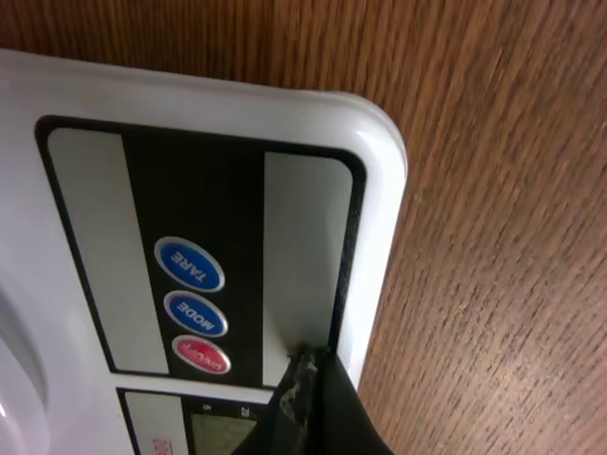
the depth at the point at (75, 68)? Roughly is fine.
0.07 m
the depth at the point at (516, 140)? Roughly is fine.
0.07 m
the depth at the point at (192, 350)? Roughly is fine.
0.10 m
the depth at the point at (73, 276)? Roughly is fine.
0.09 m
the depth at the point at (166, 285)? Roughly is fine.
0.09 m
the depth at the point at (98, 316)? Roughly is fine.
0.10 m
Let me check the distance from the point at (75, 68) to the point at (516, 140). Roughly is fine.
0.08 m
